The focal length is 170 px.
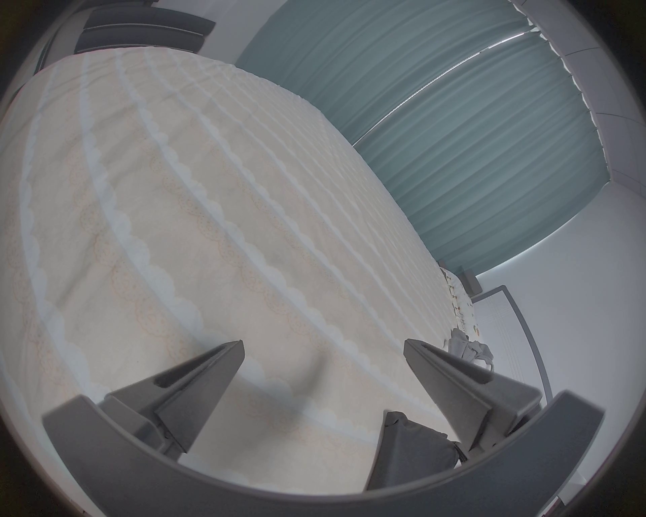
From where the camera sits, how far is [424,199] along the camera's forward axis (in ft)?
4.30

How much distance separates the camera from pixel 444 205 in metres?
1.26

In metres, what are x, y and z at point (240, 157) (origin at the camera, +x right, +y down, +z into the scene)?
(-0.108, -0.135, 0.201)

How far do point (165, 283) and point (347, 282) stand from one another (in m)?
0.20

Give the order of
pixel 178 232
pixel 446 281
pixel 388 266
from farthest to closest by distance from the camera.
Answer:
pixel 446 281 → pixel 388 266 → pixel 178 232

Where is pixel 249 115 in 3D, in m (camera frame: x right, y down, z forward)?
(-0.144, -0.287, 0.274)

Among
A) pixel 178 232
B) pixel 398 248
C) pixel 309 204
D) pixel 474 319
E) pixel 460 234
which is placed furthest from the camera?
pixel 460 234

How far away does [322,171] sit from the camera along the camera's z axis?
14.77 inches

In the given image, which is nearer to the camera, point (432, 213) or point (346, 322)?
point (346, 322)

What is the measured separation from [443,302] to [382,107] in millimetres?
1433

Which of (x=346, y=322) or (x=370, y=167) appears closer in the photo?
(x=346, y=322)

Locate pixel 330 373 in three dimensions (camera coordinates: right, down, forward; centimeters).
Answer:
(0.8, 11.1, 15.0)

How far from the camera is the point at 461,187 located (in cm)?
113.5

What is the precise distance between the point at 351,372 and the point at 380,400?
0.07 m

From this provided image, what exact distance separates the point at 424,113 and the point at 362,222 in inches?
53.57

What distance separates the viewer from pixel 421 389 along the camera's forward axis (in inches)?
9.75

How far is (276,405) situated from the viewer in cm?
10.4

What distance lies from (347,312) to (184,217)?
19.8 cm

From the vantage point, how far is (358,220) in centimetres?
37.4

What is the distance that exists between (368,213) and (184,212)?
16.60 inches

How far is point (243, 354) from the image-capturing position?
0.311ft

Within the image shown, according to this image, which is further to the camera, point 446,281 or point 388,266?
point 446,281

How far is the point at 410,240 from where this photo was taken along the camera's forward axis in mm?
775
